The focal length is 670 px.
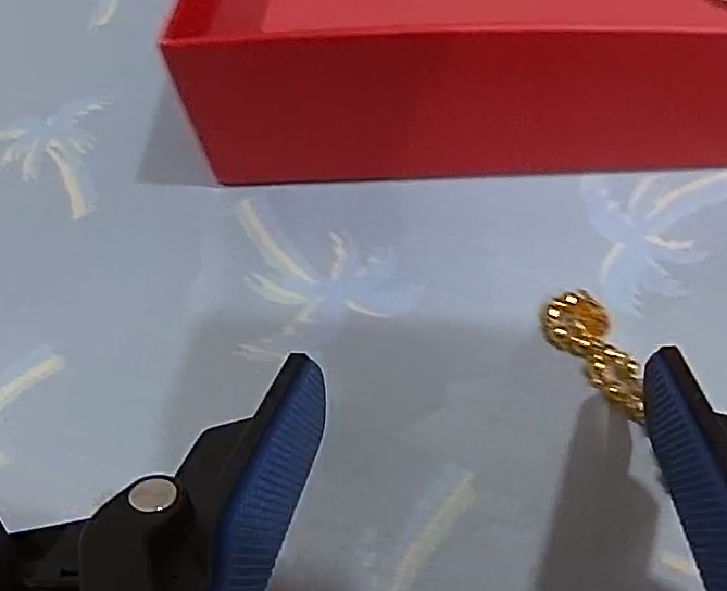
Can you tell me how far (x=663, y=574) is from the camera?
11.3 cm

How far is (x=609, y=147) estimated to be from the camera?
0.497 feet

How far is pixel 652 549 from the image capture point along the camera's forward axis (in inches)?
4.54

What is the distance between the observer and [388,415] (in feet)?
0.451

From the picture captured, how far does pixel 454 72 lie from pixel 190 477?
9.5 centimetres

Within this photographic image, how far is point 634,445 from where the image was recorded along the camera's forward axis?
0.127m

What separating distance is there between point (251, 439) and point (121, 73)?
6.12 inches

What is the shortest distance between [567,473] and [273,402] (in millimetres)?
61

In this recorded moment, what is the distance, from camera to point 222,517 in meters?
0.081

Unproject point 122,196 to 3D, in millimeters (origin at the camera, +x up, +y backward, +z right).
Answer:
(25, -176, -68)

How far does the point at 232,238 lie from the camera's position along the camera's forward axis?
6.47 inches

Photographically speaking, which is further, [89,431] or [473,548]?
[89,431]

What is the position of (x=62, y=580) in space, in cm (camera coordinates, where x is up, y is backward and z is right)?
(-3.8, -7.5, -4.0)

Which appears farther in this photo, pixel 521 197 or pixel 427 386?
pixel 521 197

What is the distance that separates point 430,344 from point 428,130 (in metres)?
0.049

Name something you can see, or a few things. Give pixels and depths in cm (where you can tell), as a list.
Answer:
- gold chain bracelet (594, 351)
- red tray (589, 123): 14.5 cm

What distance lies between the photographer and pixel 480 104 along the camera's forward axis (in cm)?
14.2
